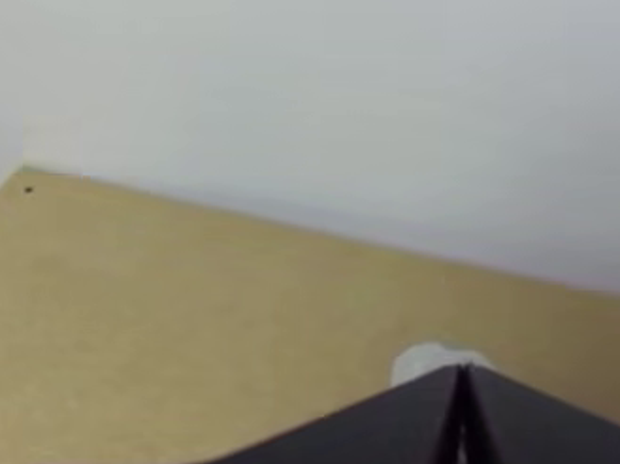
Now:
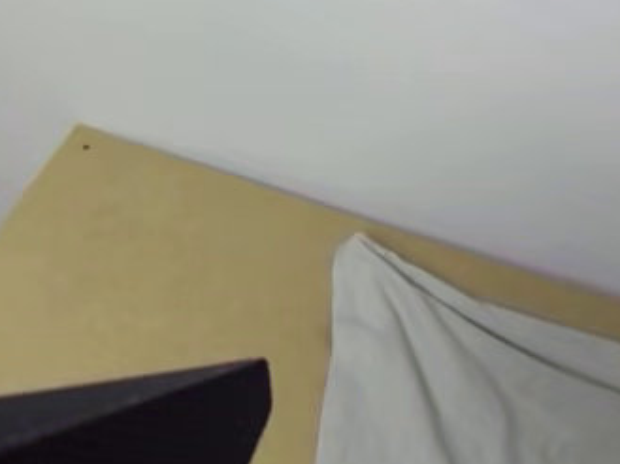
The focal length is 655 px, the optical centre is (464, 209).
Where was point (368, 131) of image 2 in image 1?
[389, 128]
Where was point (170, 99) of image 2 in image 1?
[128, 116]
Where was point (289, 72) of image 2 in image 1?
[275, 58]
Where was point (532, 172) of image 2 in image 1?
[612, 162]
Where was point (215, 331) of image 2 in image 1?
[197, 417]
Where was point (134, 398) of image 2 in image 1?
on the gripper
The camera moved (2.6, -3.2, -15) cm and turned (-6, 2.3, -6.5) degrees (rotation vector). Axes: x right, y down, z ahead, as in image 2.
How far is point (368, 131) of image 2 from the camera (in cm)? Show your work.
Same point in image 1: (389, 128)
Lens distortion: small
Without the rotation = (389, 128) rotated by (6, -2.3, 6.5) degrees = (374, 47)
Parallax in y = 47 − 131 = -84 px
Pixels from centre = 47 − 209 = -162 px
Depth = (focal length × move down − pixels from centre × move ahead) / parallax = (655 × (-3.2) − (-162) × (-15)) / (-84) = (-2096 − 2430) / (-84) = -4526 / (-84) = 53.9 cm
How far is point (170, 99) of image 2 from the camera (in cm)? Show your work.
Same point in image 1: (128, 116)
Lens distortion: too large to triangulate
Depth by eye ≈ 52.7 cm
